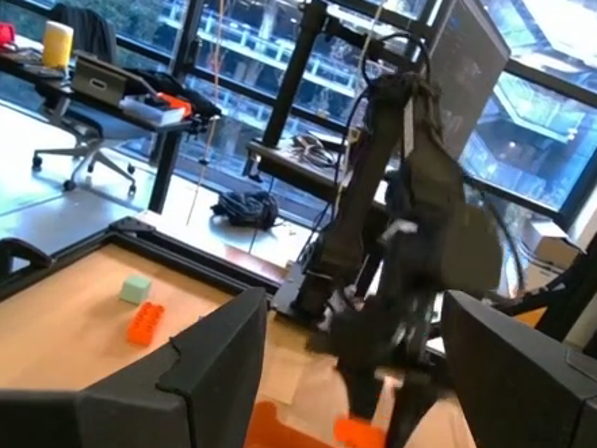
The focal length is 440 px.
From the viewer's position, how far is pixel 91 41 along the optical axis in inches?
121.29

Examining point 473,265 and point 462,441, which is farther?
point 462,441

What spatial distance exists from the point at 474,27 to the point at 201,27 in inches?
118.78

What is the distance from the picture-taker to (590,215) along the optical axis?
318.6cm

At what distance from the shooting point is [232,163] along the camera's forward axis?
3634 mm

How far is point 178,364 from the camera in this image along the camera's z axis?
0.07 metres

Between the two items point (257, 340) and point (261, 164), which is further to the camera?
point (261, 164)

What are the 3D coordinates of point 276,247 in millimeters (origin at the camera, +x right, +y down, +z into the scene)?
(-151, 164, 3105)

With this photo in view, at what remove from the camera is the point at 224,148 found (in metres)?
3.63

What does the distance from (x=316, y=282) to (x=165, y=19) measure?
350.4 centimetres

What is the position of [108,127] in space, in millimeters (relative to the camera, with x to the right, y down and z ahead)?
(-1330, -674, 3128)

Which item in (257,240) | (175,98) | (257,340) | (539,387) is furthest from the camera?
(257,240)

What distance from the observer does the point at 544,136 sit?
3.34 m

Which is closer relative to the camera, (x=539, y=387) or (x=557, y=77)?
(x=539, y=387)

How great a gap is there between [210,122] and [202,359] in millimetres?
2666

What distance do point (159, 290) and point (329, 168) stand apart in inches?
27.09

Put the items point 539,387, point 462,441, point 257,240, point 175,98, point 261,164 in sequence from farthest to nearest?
point 257,240 → point 175,98 → point 261,164 → point 462,441 → point 539,387

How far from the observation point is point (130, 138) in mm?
3263

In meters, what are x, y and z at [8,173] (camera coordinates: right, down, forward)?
(-1.918, -0.331, 2.955)

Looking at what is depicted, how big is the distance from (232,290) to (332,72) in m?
2.90

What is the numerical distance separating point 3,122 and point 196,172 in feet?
5.50

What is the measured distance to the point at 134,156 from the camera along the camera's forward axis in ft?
12.04

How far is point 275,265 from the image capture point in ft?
2.93
